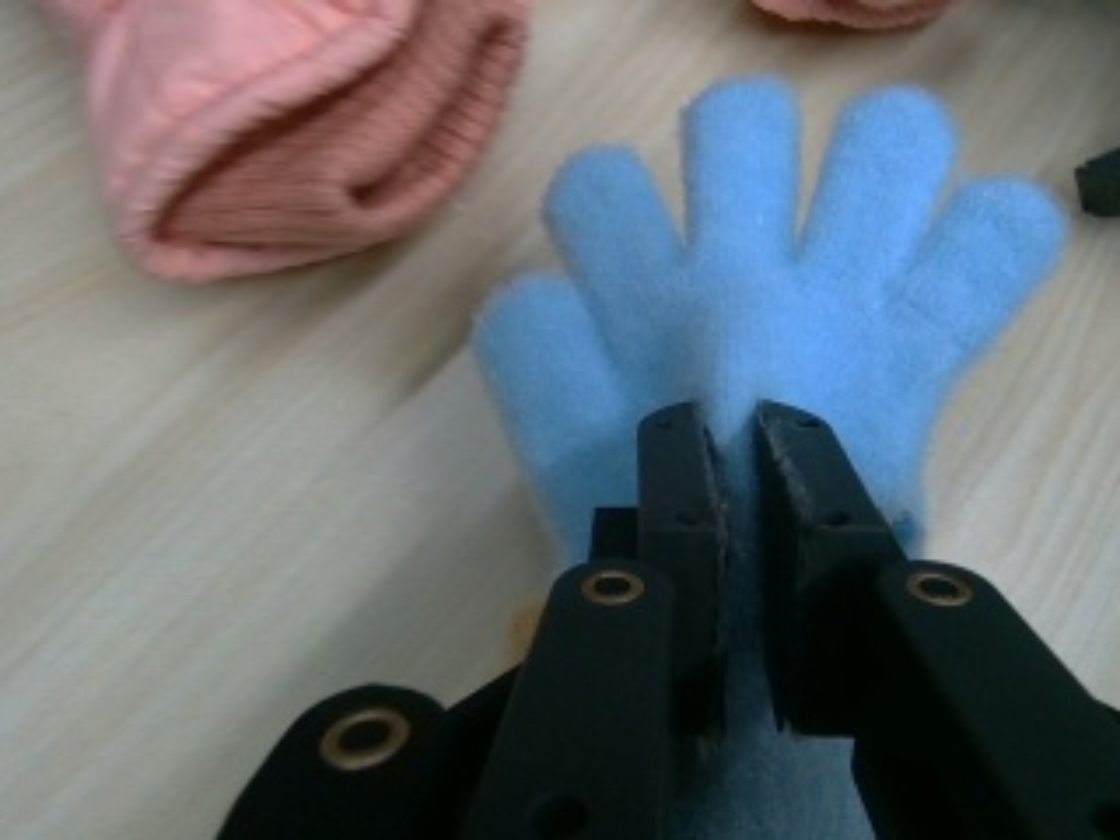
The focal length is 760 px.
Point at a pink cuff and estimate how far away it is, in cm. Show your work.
Pixel: (292, 113)
Opposite edges: (96, 141), (484, 141)
Apparent size = 484 - 96 = 388 px
Real size: about 6.8 cm
Distance = focal length * real size / apparent size = 760 * 6.8 / 388 = 13.3 cm
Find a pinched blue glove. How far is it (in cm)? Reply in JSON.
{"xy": [834, 320], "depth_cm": 12.4}
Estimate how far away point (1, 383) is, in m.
0.147
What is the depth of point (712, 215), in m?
0.128
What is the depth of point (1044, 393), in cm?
19.2
